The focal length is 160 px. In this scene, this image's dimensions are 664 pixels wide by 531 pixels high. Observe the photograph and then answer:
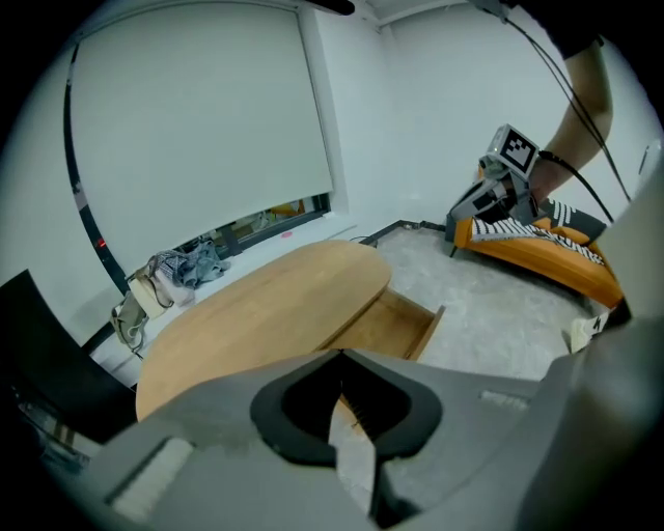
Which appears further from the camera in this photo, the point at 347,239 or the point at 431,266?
the point at 347,239

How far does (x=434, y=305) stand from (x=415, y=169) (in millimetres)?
1582

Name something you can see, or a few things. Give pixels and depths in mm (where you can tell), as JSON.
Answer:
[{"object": "orange lounge chair", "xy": [538, 255]}, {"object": "worktop", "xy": [259, 310], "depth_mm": 428}, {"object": "drawer", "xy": [390, 324], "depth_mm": 445}]

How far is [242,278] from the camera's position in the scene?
61.0cm

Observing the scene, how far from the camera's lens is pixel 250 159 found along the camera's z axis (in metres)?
0.81

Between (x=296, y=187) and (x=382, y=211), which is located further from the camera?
(x=382, y=211)

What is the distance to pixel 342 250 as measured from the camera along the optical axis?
65.9 cm

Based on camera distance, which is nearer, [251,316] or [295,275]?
[251,316]

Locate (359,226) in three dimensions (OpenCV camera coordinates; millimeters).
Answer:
(242, -391, 1451)

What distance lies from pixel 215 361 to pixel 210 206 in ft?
3.00

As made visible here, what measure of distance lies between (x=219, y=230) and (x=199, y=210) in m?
0.19

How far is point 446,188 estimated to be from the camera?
4.606ft

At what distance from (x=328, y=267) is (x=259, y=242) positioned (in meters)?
0.85

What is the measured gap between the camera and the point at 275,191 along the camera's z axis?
1001 mm

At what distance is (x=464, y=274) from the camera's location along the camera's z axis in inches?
39.29

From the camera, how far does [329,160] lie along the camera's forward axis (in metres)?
1.14

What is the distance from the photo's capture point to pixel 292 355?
0.982ft

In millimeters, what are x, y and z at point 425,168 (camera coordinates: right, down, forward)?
(1044, -1130, 1451)
